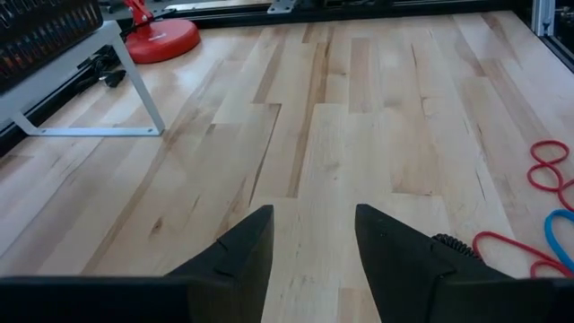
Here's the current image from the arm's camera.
Tell me how much farther the gripper must advance to line up with the black basket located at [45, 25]. Round it. Say it as you would aloud.
fourteen centimetres

Give the two-axis move, ignoring depth, that centers the gripper on the black basket. Round it. Say it as you would aloud.
left: nineteen centimetres, up: eight centimetres

